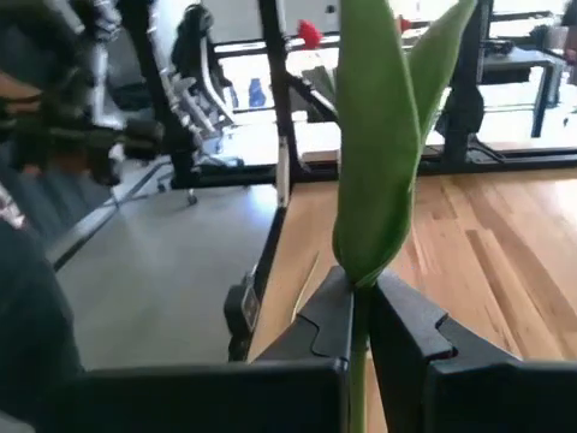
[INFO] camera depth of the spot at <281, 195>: 0.797 m
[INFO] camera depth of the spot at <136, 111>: 3.392 m
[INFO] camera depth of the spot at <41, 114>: 0.413 m
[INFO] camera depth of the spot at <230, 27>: 3.119 m
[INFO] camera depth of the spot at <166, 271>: 2.175 m
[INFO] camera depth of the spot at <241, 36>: 3.150 m
